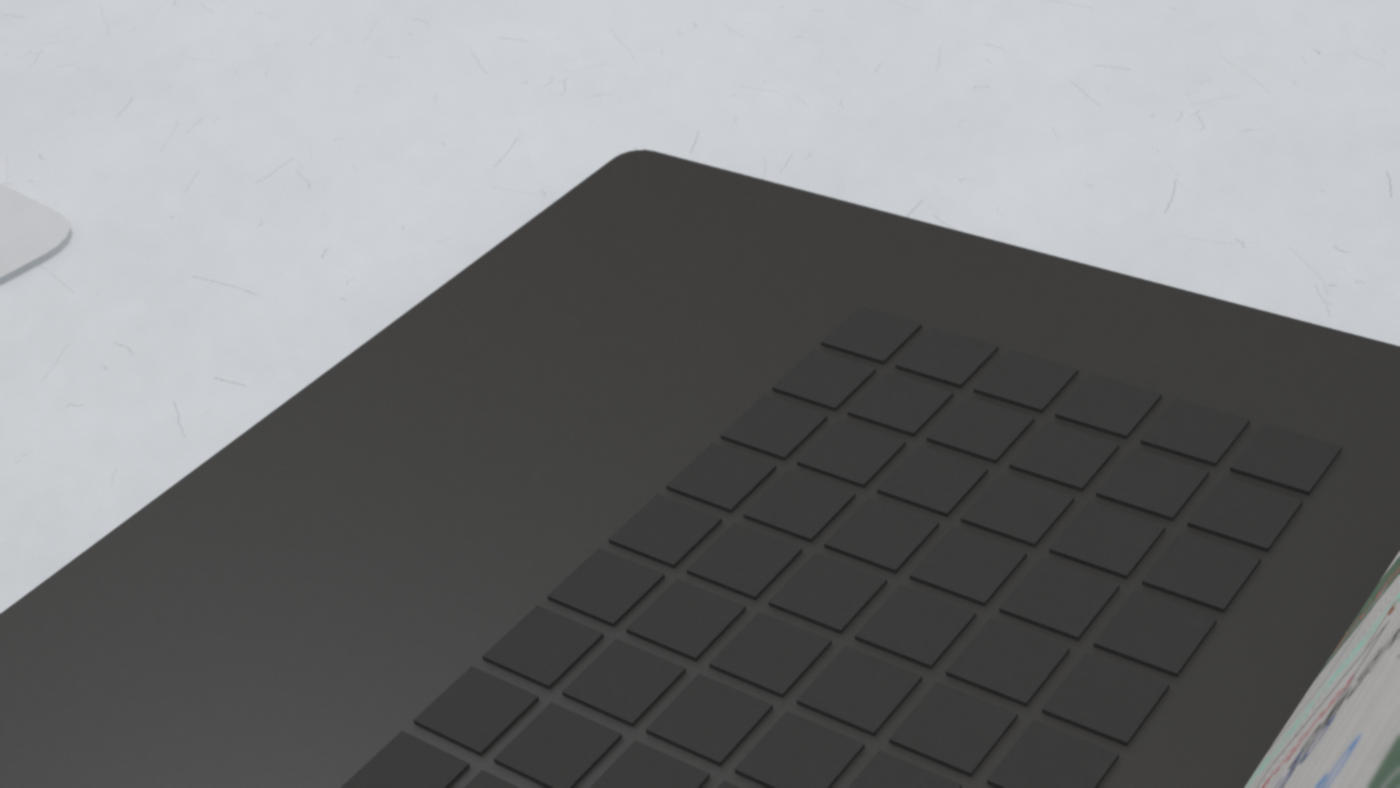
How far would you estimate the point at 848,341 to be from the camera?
45.3 centimetres

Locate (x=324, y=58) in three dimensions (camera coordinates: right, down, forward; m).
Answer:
(-0.113, -0.101, 0.629)

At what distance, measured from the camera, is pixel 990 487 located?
0.407 meters

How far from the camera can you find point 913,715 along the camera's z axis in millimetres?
358

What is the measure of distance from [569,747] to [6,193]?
0.975 ft

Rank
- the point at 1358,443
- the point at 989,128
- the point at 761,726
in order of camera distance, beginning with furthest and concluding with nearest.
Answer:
the point at 989,128
the point at 1358,443
the point at 761,726

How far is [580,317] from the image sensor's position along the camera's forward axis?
0.474 m

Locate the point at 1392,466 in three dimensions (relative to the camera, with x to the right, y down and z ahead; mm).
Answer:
(133, 14, 400)

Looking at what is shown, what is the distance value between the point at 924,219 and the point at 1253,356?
0.352 ft

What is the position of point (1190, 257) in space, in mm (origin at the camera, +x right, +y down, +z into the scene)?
(115, -32, 489)

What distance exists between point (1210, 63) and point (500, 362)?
0.739 ft

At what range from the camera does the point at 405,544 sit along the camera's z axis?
414 mm

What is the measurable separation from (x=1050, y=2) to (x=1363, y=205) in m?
0.139

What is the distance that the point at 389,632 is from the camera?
15.46 inches

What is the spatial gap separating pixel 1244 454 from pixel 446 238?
21.9cm

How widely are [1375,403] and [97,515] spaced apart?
0.270m

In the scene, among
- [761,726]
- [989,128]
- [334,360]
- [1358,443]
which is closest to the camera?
[761,726]

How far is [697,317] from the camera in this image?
0.469 meters

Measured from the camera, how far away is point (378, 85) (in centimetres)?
61.0

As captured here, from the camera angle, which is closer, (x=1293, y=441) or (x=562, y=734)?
(x=562, y=734)

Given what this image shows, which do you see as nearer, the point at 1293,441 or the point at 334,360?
the point at 1293,441

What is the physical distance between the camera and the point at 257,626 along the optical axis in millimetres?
398

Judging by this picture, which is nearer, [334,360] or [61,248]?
[334,360]
